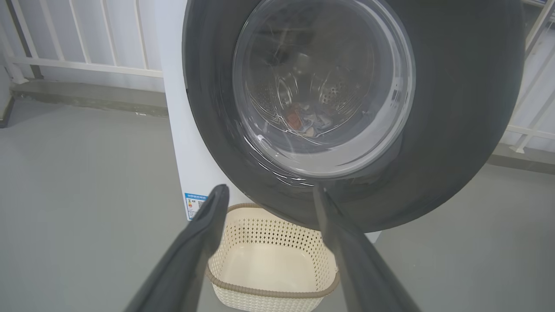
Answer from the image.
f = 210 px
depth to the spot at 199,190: 21.5 in
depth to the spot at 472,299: 20.1 in
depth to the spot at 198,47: 13.7 in
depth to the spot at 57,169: 29.0 in
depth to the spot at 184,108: 17.1 in
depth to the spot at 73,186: 26.7 in
